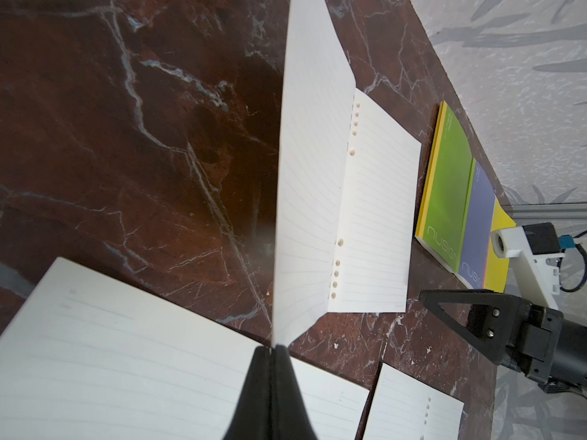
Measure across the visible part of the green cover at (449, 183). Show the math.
True size ≈ 20.9 cm
Endpoints: (439, 254), (458, 121)
Apparent size = √((458 − 439)² + (254 − 121)²) = 134 px
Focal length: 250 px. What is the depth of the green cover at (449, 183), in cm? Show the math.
Depth = focal length × true size / apparent size = 250 × 20.9 / 134 = 39.0 cm
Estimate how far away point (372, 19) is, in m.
0.276
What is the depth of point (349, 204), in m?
0.245
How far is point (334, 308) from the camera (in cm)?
23.5
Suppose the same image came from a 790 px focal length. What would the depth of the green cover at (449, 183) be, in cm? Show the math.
Depth = focal length × true size / apparent size = 790 × 20.9 / 134 = 123.2 cm
